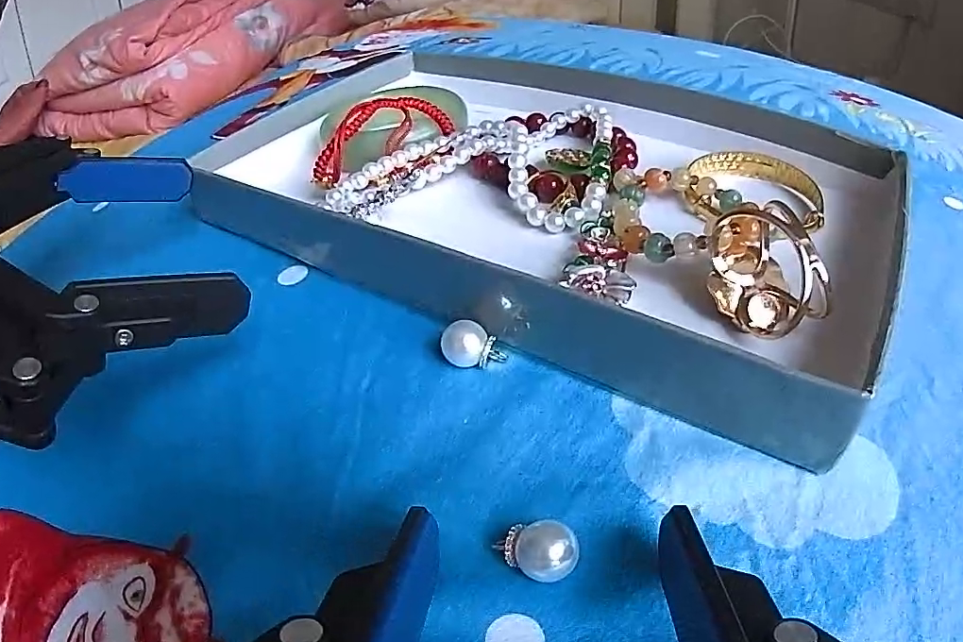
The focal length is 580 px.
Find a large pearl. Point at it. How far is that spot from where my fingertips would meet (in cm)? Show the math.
Where the fingertips would meet: pixel (553, 542), depth ≈ 12.9 cm
Large pearl: pixel (547, 551), depth ≈ 11.8 cm
Forward = object depth − fingertip depth = 11.8 − 12.9 = -1.1 cm
Right of the fingertips ≈ -0.1 cm
Down from the fingertips ≈ -0.1 cm
Total distance = √(forward² + right² + down²) = √((-1.1)² + (-0.1)² + (-0.1)²) = 1.1 cm
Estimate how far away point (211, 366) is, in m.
0.17
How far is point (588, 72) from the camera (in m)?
0.27
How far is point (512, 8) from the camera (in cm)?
91.0
